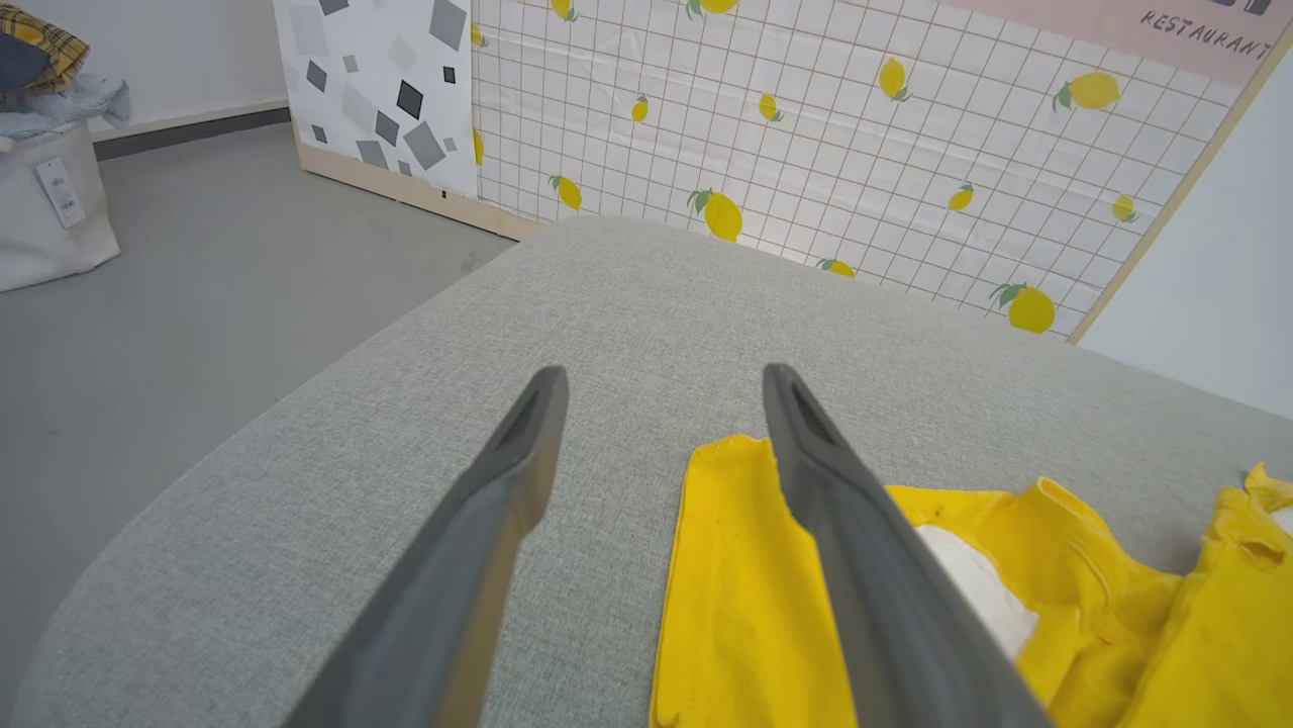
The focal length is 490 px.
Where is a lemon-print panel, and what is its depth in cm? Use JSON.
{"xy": [859, 152], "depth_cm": 82.8}
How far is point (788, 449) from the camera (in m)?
0.09
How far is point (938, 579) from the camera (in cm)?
6.0
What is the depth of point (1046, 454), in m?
0.28
